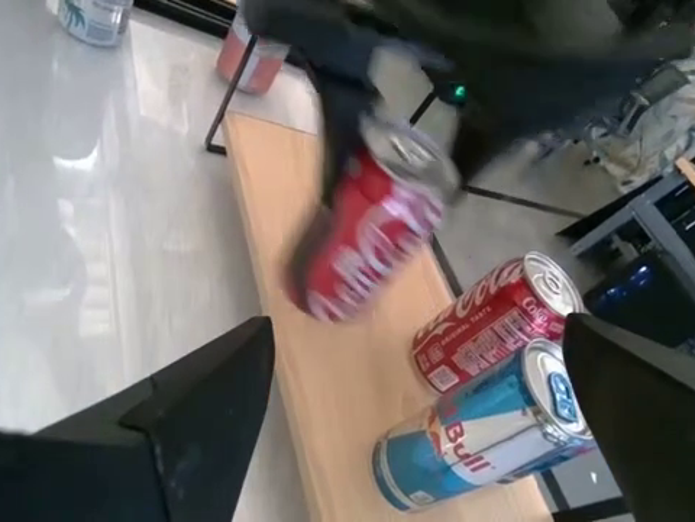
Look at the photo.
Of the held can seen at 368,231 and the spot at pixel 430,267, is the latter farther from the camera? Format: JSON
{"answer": true}
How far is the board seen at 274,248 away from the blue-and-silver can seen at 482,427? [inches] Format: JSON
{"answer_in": 8.3}
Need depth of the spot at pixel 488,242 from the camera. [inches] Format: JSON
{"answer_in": 95.6}
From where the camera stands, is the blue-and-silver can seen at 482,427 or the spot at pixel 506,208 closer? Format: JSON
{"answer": "blue-and-silver can seen at 482,427"}
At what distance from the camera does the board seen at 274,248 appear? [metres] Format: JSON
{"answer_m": 0.376}
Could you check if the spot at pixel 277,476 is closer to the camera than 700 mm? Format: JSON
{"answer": true}
